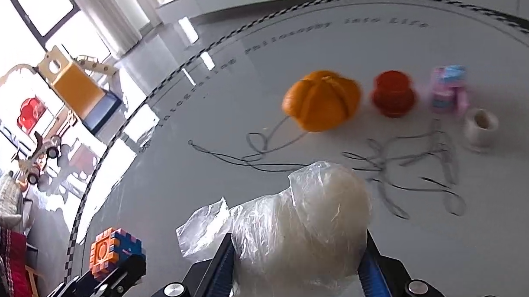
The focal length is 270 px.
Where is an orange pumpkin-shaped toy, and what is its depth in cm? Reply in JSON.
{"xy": [324, 99], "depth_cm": 21.7}
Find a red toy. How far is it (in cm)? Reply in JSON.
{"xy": [394, 95], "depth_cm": 21.3}
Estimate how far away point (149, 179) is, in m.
0.298
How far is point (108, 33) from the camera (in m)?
2.243
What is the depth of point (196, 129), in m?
0.321
